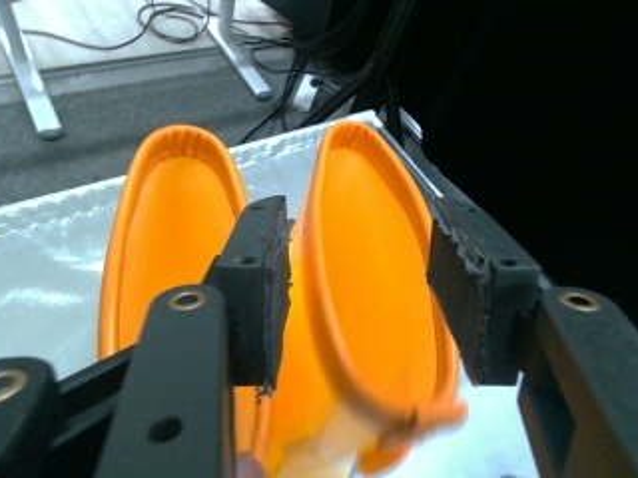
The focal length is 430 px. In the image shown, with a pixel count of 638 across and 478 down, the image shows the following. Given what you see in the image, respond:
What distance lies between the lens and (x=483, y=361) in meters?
0.086

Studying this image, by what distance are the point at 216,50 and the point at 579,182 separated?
156.4 cm

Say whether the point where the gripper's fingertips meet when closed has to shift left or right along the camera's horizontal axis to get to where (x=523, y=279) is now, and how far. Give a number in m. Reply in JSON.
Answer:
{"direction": "right", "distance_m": 0.030}

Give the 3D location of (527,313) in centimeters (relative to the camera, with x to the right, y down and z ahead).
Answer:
(4.0, 1.4, 8.1)

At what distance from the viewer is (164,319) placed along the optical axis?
0.070 m

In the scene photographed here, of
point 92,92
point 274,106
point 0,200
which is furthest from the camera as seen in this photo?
point 274,106

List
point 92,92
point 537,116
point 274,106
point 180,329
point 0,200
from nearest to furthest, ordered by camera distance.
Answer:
point 180,329 → point 537,116 → point 0,200 → point 92,92 → point 274,106

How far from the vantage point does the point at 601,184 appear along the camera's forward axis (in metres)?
0.991

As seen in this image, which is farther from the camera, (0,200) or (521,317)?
(0,200)

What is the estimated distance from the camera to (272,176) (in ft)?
1.546

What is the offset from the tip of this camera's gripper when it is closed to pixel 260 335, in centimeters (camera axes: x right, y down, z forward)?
(-1.9, 2.3, -2.4)

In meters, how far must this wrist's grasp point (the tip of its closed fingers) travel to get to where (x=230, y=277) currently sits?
0.038

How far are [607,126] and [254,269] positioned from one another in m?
1.103

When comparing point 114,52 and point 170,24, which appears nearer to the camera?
point 114,52

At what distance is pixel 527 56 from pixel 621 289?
62.3 centimetres

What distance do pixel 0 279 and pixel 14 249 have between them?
0.025m

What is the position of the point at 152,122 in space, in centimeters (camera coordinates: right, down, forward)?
(-60.4, -42.4, 158.9)

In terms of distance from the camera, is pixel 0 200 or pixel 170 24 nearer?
pixel 0 200

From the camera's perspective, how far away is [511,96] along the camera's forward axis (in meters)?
1.116

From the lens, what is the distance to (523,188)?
3.863 ft

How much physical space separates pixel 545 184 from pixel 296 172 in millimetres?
886

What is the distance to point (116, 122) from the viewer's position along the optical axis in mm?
1543

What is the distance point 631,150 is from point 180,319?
1114 millimetres

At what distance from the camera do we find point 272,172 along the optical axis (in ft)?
1.555

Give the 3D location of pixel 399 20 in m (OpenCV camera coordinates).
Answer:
(0.227, -0.612, 1.202)

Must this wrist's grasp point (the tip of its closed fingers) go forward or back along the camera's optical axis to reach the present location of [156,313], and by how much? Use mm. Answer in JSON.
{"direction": "back", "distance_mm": 36}

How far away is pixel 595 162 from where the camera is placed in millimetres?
984
